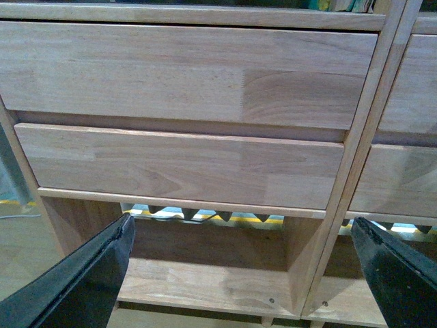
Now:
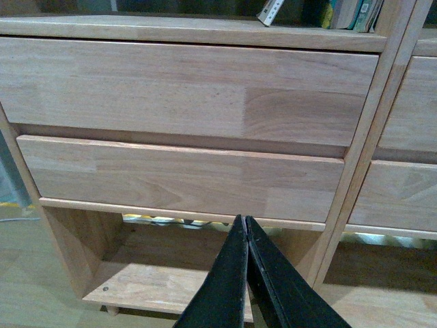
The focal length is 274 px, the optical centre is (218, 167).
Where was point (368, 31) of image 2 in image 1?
[367, 12]
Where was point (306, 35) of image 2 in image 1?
[304, 14]
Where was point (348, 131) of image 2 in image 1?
[348, 114]
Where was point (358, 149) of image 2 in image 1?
[358, 133]
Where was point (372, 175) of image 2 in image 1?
[372, 159]
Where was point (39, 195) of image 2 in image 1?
[38, 185]
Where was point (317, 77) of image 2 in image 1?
[316, 58]
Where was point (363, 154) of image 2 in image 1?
[363, 138]
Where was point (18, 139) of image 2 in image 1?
[15, 126]
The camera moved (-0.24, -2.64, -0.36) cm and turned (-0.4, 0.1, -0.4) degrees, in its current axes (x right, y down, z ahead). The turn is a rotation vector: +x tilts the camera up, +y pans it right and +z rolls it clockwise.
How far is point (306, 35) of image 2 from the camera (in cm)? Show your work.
Same point in image 1: (304, 14)
Lens distortion: small
Corrected for the turn = (304, 14) rotated by (0.4, -0.1, 0.4) degrees = (305, 12)
Parallax in y = 12 - 35 = -23 px
Pixels from centre = 12 - 167 = -155 px
Depth = (focal length * move down - pixels from centre * move ahead) / parallax = (274 * (-2.64) - (-155) * (-0.36)) / (-23) = (-723.36 - 55.8) / (-23) = -779.16 / (-23) = 33.9 cm
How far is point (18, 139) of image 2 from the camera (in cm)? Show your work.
Same point in image 1: (15, 126)
Lens distortion: small
Corrected for the turn = (15, 126) rotated by (0.4, -0.1, 0.4) degrees = (14, 123)
Parallax in y = 123 - 139 = -16 px
Pixels from centre = 123 - 167 = -44 px
Depth = (focal length * move down - pixels from centre * move ahead) / parallax = (274 * (-2.64) - (-44) * (-0.36)) / (-16) = (-723.36 - 15.84) / (-16) = -739.2 / (-16) = 46.2 cm
